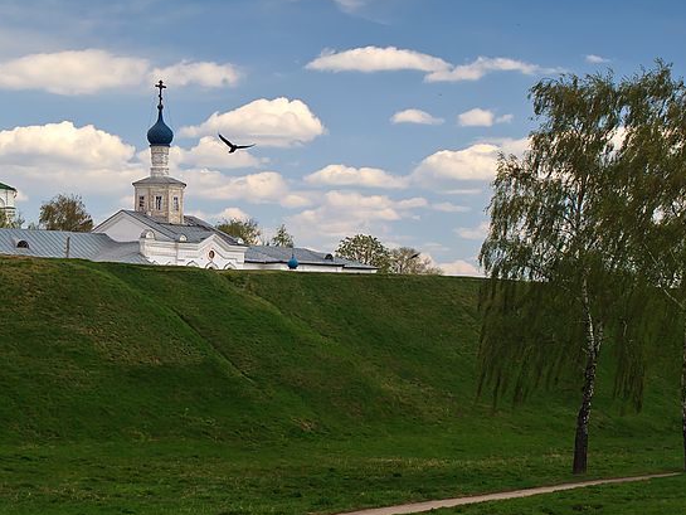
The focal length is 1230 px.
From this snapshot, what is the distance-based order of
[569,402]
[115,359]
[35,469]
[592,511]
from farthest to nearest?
[569,402], [115,359], [35,469], [592,511]

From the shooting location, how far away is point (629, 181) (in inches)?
1279

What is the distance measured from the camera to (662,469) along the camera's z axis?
1395 inches

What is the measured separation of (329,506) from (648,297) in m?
11.6

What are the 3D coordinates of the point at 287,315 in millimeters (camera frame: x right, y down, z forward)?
(-2509, 2619, 55908)

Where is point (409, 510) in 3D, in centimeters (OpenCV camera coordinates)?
(134, 510, 2522)

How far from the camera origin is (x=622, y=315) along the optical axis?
32927 mm

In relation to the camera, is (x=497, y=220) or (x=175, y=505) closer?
(x=175, y=505)

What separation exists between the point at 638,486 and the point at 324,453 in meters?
13.4

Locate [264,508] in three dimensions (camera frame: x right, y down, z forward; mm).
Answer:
(-1567, 5014, 24846)

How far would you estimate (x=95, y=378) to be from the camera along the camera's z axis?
4217 cm

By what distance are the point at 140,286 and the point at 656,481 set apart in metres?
28.3

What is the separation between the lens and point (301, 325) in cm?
5486

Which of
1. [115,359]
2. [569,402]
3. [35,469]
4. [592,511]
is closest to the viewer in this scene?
[592,511]

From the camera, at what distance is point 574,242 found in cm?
3279

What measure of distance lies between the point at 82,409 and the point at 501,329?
47.5 feet

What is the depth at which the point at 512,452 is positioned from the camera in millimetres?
42649

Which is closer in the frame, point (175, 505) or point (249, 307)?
point (175, 505)

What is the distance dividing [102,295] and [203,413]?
927 cm

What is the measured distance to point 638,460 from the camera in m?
38.7

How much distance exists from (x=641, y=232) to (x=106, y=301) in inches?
923

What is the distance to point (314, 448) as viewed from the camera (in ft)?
133

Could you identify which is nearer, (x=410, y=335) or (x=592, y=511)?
(x=592, y=511)
